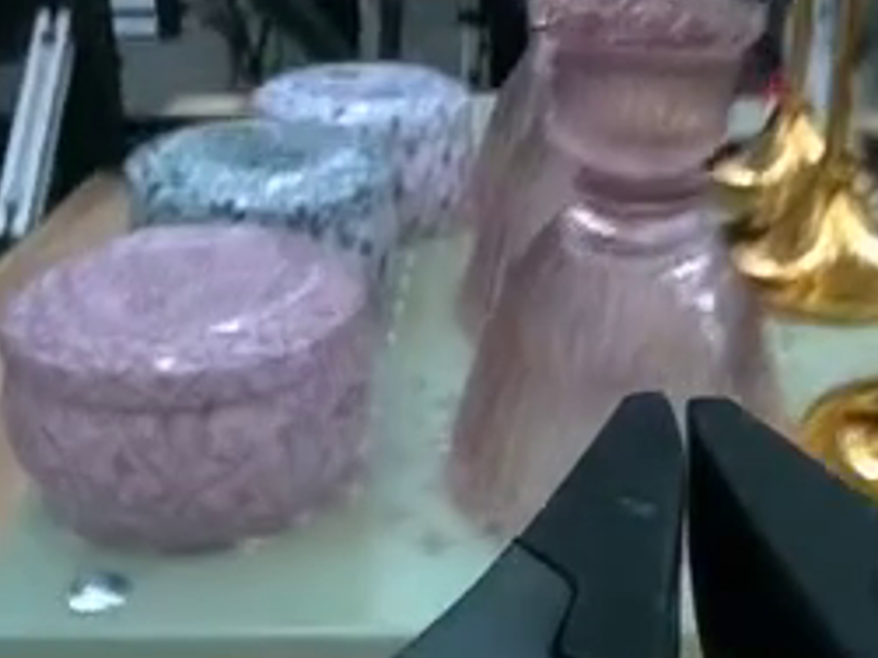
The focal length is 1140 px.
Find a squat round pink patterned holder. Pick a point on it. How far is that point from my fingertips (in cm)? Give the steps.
Where the fingertips would meet: pixel (703, 463), depth: about 10.9 cm
Squat round pink patterned holder: pixel (187, 344), depth: about 17.7 cm
Forward = object depth - fingertip depth = 17.7 - 10.9 = 6.8 cm
Right of the fingertips: about -7.4 cm
Down from the fingertips: about -0.7 cm
Total distance = sqrt(forward^2 + right^2 + down^2) = sqrt(6.8^2 + (-7.4)^2 + (-0.7)^2) = 10.1 cm
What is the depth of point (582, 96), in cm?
19.2
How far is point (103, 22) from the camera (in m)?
0.723
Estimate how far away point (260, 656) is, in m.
0.177
